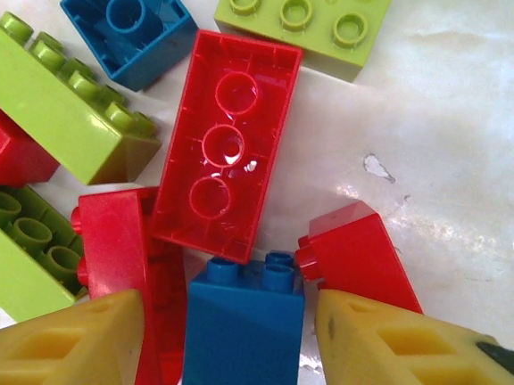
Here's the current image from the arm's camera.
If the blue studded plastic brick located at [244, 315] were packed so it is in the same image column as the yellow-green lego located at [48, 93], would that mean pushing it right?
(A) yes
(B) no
B
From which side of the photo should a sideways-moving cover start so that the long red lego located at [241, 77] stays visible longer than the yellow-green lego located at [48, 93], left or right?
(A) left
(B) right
A
